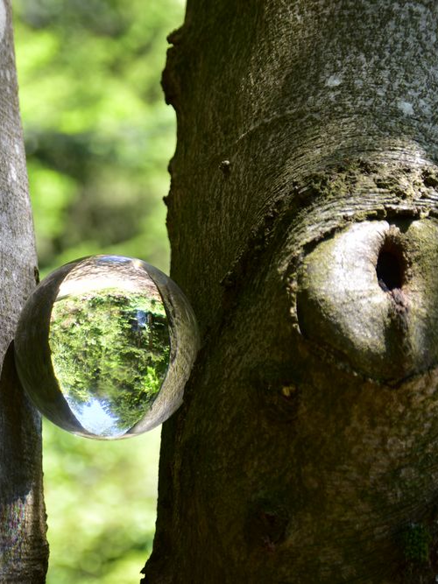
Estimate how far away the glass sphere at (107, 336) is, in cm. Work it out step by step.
Opposite edges: (13, 344), (200, 344)
Physical size ~ 7.8 cm
Apparent size = 200 - 13 = 187 px
Focal length ~ 2910 px
Depth = focal length * physical size / apparent size = 2910 * 7.8 / 187 = 121.4 cm
